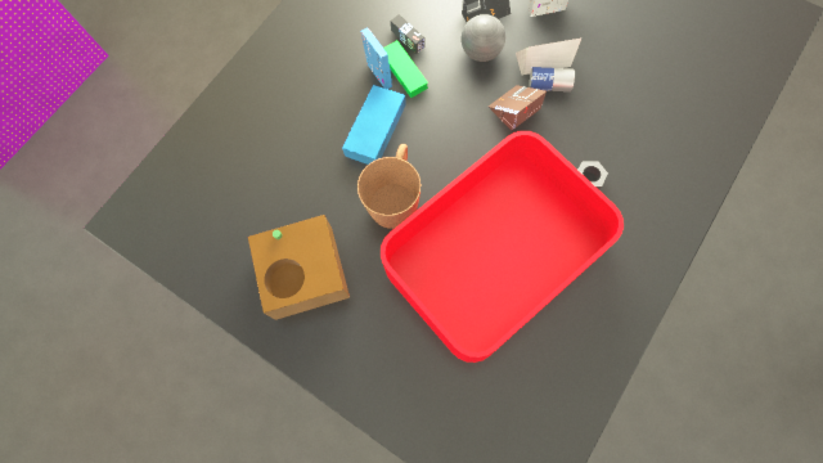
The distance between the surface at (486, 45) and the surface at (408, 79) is 12.5cm.
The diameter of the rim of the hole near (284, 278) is 5.2cm.
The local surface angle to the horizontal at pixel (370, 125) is 0 degrees.
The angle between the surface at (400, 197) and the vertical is 90 degrees.
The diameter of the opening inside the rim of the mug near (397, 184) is 8.0cm.
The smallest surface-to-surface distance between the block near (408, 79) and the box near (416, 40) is 1.3cm.
